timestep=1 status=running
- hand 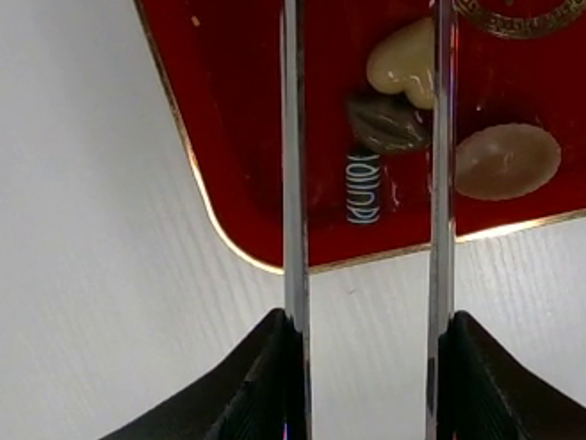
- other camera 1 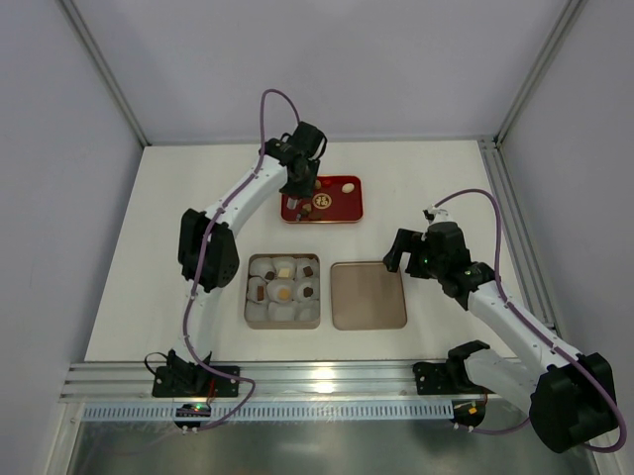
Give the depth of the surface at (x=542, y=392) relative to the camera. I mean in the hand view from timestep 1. Around 9.5 centimeters.
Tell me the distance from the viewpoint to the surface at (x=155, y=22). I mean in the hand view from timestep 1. Around 22.7 centimeters.
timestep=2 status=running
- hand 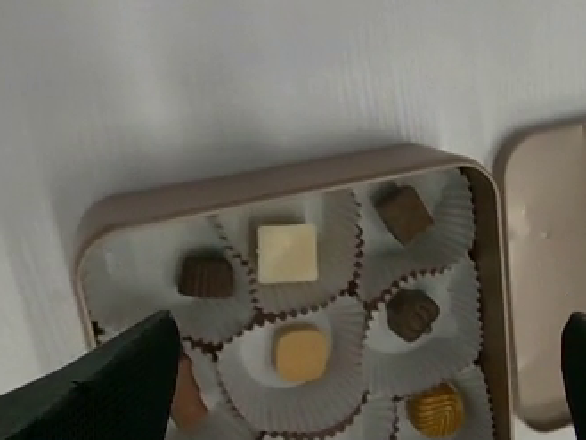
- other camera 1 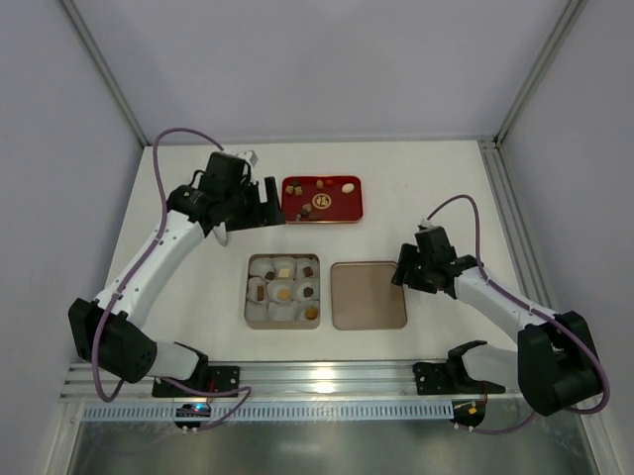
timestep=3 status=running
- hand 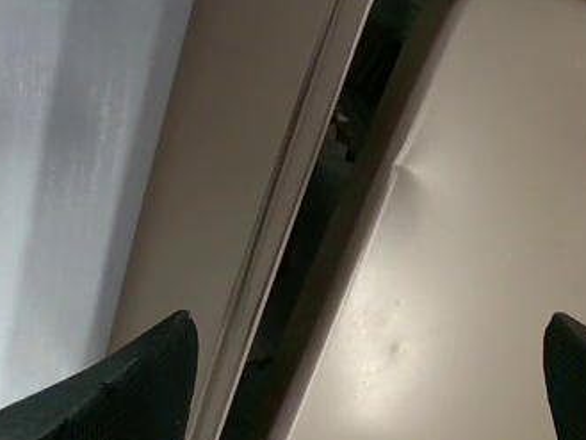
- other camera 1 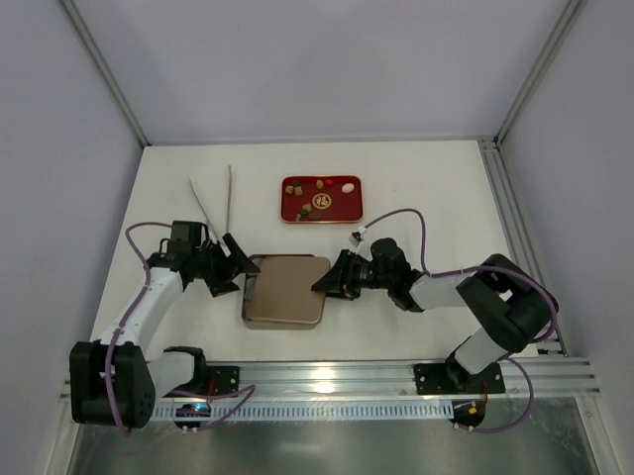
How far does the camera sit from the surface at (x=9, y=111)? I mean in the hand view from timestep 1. Around 26.5 centimeters.
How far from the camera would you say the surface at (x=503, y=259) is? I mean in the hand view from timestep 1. Around 25.0 centimeters.
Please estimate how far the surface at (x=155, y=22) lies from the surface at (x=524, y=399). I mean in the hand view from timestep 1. Around 17.7 centimeters.
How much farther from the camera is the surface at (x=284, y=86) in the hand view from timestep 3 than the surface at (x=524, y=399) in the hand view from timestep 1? 5.9 centimeters.
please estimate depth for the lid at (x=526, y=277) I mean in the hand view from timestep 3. Around 18.5 centimeters.
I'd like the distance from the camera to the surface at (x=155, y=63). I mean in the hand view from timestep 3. Around 17.9 centimeters.
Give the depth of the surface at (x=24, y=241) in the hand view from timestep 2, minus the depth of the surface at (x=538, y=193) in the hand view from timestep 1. 9.1 centimeters.
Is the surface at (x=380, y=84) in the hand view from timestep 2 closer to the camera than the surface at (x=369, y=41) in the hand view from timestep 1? No.
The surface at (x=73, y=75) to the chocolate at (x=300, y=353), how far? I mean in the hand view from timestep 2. Around 16.4 centimeters.
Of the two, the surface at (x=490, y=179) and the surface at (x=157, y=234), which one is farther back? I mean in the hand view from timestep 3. The surface at (x=157, y=234).
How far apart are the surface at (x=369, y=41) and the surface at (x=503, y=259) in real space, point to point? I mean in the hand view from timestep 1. Around 9.1 centimeters.
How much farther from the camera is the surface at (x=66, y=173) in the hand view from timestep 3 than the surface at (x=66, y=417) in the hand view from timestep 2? 8.4 centimeters.
